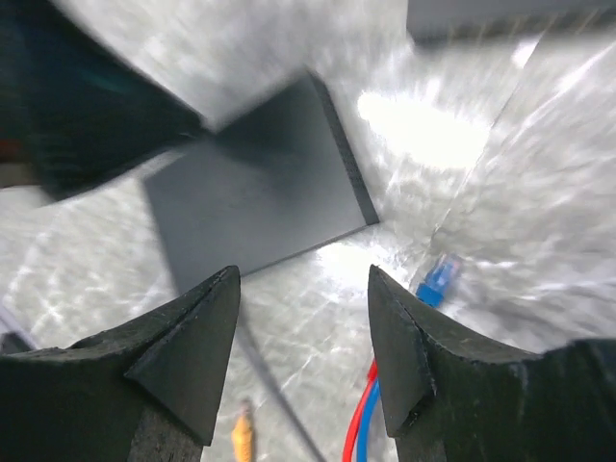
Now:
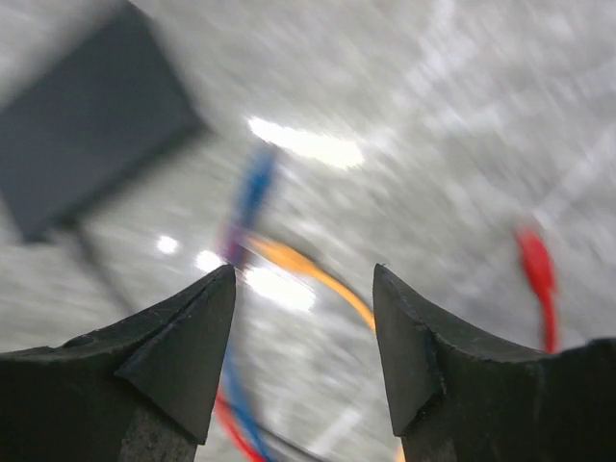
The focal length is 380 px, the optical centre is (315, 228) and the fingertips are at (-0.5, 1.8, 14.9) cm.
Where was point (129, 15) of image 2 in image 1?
[307, 82]
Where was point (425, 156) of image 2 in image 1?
out of view
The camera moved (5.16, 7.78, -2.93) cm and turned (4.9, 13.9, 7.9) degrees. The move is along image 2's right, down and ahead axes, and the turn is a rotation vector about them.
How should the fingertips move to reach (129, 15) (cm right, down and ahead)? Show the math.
In image 1: (307, 82)
Lens distortion: small
Without the rotation = (307, 82) rotated by (-4.9, -13.9, -7.9) degrees = (196, 122)
Disparity in y = 122 − 15 = 107 px
Pixels from centre = 122 − 228 = -106 px
Depth = (focal length × move down − pixels from centre × move ahead) / disparity = (380 × 7.78 − (-106) × (-2.93)) / 107 = (2956.4 − 310.58) / 107 = 2645.82 / 107 = 24.7 cm
Right of the camera ≈ -12.3 cm
Down from the camera ≈ -14.0 cm
Offset = (right, down, depth) − fingertips = (-12.3, -14.0, 24.7) − (-0.5, 1.8, 14.9) = (-11.8, -15.8, 9.8) cm
Between the fingers? no
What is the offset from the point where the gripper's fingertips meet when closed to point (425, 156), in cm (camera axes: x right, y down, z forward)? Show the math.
In image 1: out of view, so can't triangulate
Depth ≈ 23.0 cm
Right of the camera = (x − centre x) × depth / focal length = (425 − 315) × 23.0 / 380 = 6.7 cm
Down from the camera = (y − centre y) × depth / focal length = (156 − 228) × 23.0 / 380 = -4.4 cm
Offset = (right, down, depth) − fingertips = (6.7, -4.4, 23.0) − (-0.5, 1.8, 14.9) = (7.2, -6.2, 8.1) cm
Between the fingers? no
